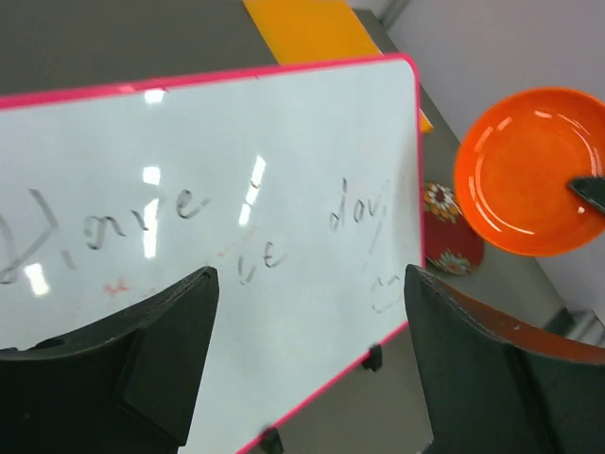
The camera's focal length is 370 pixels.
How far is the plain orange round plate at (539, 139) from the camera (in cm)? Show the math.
Actual span: about 14.7 cm
Edge pixels: (529, 90), (529, 254)
Span in the image = 254 - 90 = 164 px
Distance from the camera = focal length * actual span / span in the image = 370 * 14.7 / 164 = 33.2 cm
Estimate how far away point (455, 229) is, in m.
0.585
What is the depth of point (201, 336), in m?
0.128
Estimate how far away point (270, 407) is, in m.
0.322
